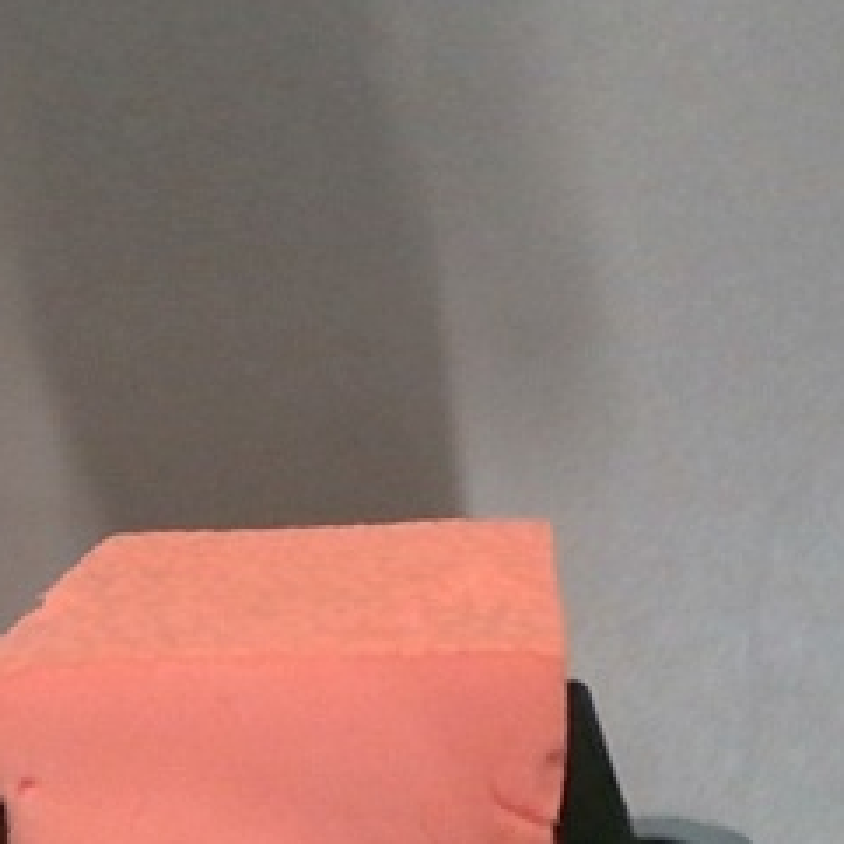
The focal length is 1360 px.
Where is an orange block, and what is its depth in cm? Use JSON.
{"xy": [267, 751], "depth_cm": 13.2}
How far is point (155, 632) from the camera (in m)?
0.141
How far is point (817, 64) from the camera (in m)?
0.237
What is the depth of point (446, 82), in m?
0.243
